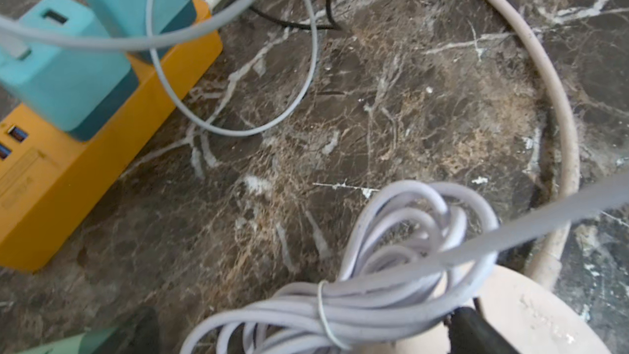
Which half of the photo could you skip when looking for the orange power strip, left or right? Answer: Right.
Does the blue charger plug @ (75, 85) come before or after the image centre in a left-to-right scan? Answer: Before.
